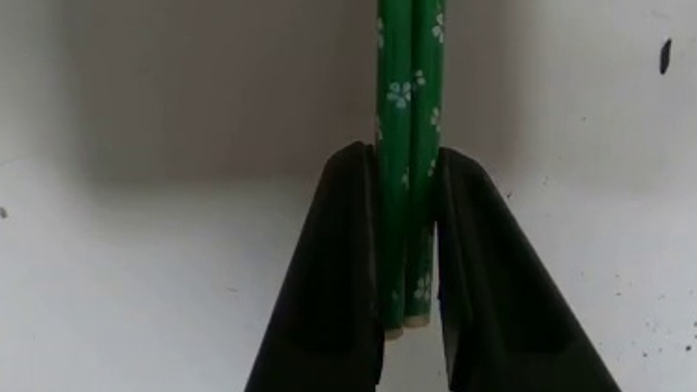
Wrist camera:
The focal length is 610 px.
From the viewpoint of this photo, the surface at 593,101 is 151 millimeters away.
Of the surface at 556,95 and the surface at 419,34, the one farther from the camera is the surface at 556,95.
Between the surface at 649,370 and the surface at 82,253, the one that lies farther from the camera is the surface at 649,370.
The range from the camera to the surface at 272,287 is 157 millimeters.
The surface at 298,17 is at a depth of 136 millimeters.
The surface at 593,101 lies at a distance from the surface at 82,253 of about 131 millimeters.
